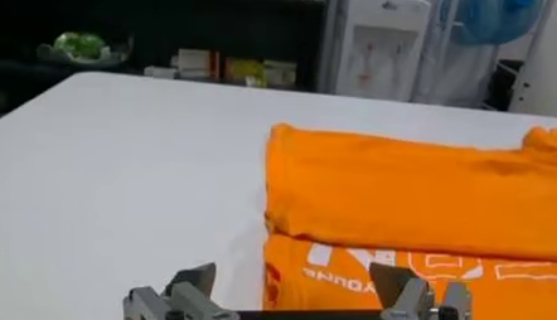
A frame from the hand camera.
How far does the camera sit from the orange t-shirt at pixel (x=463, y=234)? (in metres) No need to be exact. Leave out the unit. 0.33
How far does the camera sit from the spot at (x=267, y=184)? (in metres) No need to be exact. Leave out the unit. 0.36
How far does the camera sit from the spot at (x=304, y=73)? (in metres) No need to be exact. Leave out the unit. 1.90
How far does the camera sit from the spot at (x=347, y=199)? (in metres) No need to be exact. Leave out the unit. 0.36
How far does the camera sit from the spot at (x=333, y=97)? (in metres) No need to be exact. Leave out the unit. 0.63
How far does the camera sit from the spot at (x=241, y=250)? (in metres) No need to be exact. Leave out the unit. 0.29
